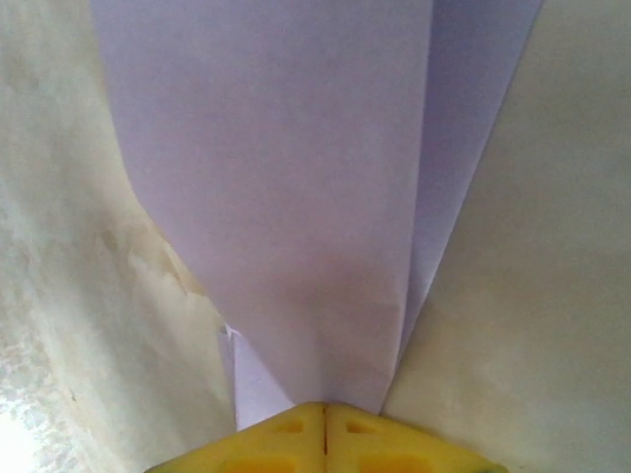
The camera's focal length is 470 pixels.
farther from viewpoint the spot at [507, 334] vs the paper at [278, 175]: paper at [278, 175]
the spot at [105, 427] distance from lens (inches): 7.7
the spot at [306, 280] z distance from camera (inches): 3.4
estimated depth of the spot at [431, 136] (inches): 2.5
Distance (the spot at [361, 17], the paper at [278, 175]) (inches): 1.2
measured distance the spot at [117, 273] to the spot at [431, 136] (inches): 4.6
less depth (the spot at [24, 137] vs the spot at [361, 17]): spot at [361, 17]
